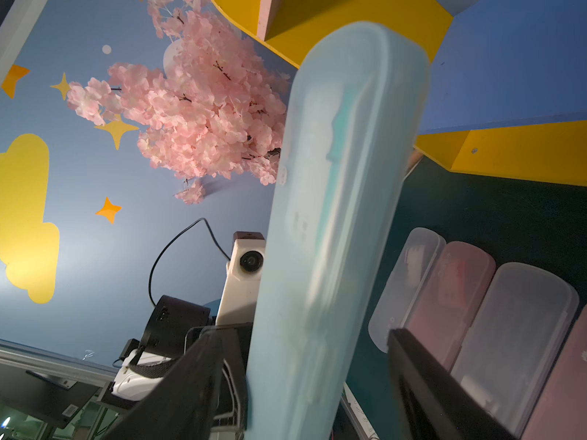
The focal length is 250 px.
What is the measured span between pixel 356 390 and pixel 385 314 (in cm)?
15.0

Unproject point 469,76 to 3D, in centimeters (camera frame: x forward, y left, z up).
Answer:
(30.5, -22.9, 17.4)

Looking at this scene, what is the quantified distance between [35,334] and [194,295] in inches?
15.28

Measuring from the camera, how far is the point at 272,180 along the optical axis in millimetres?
594

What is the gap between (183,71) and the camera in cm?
41.1

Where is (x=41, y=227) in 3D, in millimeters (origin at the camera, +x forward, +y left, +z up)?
(641, 639, -16)

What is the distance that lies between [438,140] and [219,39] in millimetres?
459

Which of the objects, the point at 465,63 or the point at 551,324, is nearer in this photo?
the point at 551,324

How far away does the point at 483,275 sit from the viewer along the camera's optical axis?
1.087 ft

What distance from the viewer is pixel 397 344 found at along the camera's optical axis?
0.088 m

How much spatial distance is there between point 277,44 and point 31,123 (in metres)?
0.677

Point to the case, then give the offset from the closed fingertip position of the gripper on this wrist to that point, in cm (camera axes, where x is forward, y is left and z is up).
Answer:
[327,229], offset (-1.3, -0.4, 4.3)

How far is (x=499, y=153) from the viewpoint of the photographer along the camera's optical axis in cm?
37.6

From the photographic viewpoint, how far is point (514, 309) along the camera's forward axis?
286 millimetres

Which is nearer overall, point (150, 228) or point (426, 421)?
point (426, 421)

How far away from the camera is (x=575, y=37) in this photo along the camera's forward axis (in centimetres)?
20.6

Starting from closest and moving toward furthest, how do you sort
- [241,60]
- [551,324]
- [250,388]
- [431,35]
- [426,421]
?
[426,421]
[250,388]
[551,324]
[431,35]
[241,60]

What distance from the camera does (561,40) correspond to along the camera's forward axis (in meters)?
0.216
